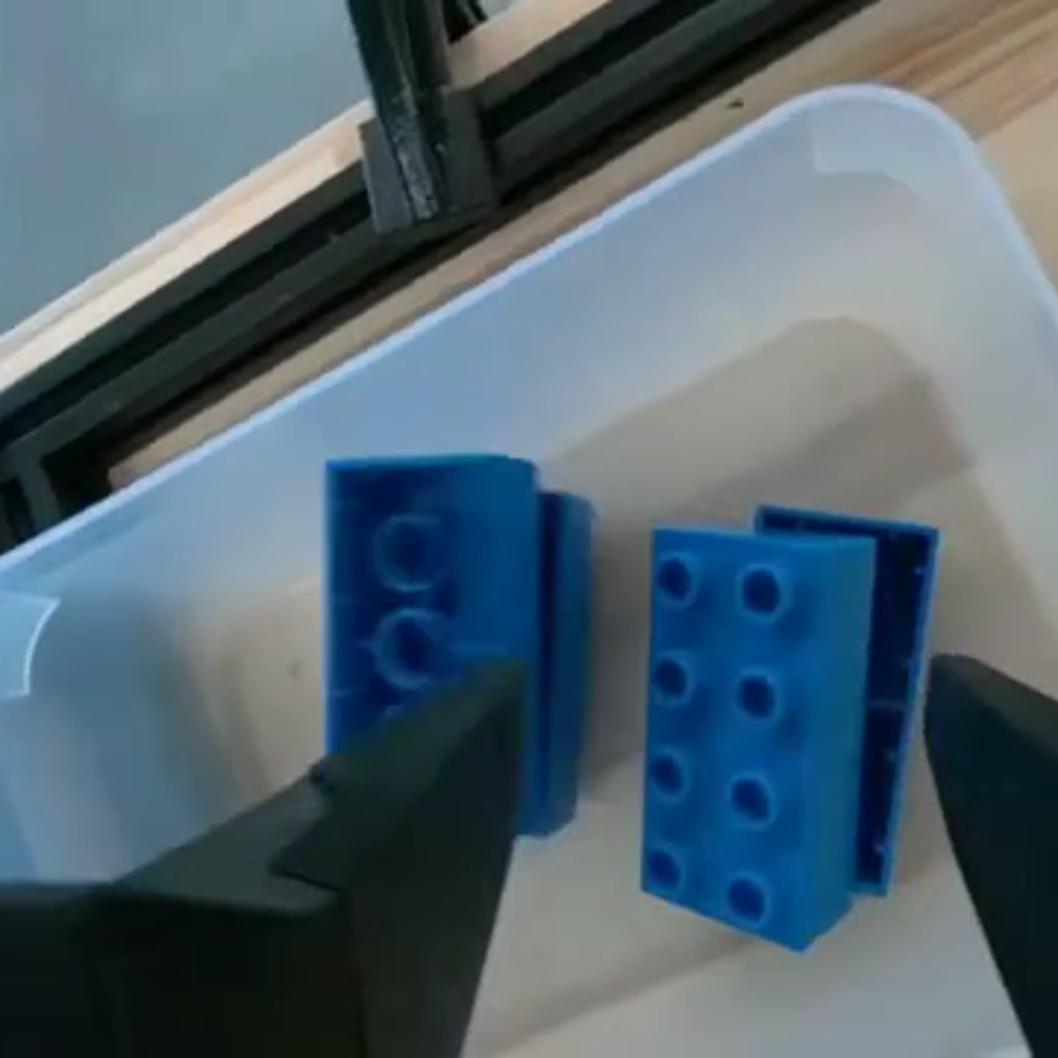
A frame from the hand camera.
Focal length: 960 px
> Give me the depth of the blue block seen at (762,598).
around 14.6 centimetres
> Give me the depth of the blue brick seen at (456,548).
around 15.9 centimetres
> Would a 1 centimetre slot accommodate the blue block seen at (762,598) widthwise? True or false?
false
